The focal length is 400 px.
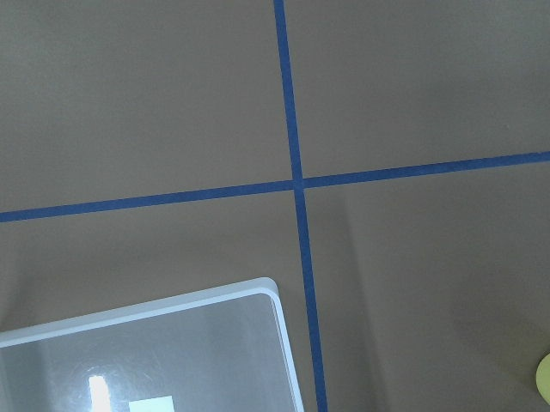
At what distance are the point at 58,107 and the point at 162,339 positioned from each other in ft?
0.845

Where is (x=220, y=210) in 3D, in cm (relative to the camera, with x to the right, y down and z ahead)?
(-5.5, 0.2, 39.8)

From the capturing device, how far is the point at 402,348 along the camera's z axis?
38.9 cm

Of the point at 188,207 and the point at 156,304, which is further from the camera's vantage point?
the point at 188,207

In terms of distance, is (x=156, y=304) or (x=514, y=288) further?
(x=514, y=288)

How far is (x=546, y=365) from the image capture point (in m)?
0.372

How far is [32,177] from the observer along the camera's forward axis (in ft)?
1.334

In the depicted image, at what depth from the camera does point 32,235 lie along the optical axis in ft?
1.335

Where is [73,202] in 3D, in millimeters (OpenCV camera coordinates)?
(-204, -5, 405)

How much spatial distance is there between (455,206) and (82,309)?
384 mm

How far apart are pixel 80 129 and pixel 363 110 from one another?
28.4 cm

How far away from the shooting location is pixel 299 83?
39.4 centimetres

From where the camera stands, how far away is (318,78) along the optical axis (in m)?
0.393

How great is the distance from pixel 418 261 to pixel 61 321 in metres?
0.336

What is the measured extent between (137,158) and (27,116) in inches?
4.83

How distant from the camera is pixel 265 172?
39.5 cm

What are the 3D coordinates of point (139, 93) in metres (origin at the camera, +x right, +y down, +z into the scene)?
(-0.136, -0.116, 0.401)

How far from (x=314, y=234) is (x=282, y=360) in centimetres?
12.7

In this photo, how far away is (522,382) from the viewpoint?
0.384m

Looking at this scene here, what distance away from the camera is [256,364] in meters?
0.394

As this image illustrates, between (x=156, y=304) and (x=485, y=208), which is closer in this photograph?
(x=156, y=304)
